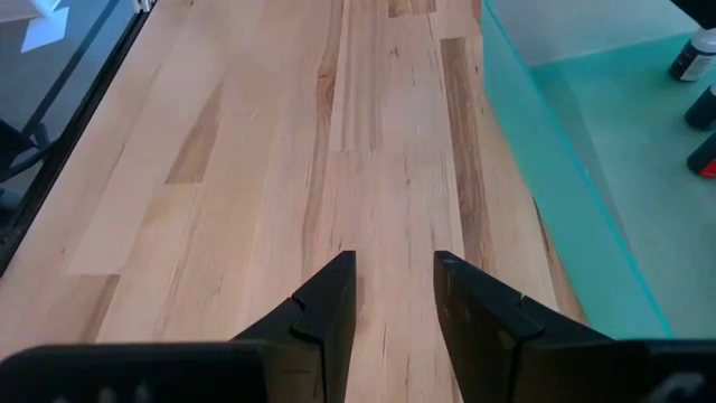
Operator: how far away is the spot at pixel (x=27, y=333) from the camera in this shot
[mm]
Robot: 225 millimetres from the camera.
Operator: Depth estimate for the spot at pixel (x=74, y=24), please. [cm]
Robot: 209.4 centimetres or so.
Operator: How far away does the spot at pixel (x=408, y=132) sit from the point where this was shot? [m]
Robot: 0.260 metres, roughly.
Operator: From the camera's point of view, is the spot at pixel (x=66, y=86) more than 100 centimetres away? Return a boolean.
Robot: True
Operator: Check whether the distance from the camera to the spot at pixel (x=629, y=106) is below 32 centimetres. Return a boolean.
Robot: True
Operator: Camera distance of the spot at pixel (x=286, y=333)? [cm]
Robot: Looks like 6.0 centimetres.
